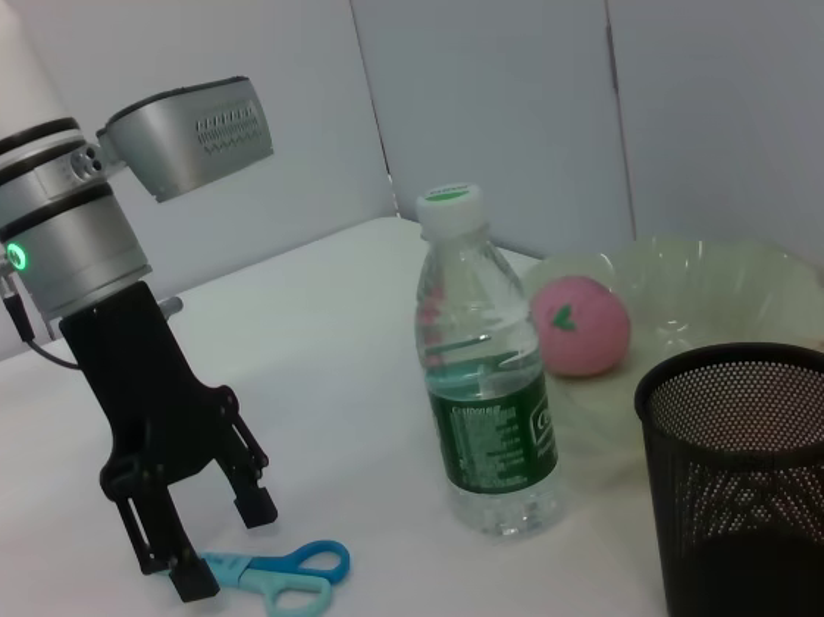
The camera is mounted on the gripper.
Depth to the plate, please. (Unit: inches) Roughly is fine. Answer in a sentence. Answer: In camera coordinates, the plate has a depth of 23 inches.
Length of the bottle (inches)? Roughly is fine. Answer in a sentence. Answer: The true length of the bottle, not its pixel size, is 7 inches.
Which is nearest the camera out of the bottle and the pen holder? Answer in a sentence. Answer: In the depth comparison of the bottle and the pen holder, the closer one is the pen holder.
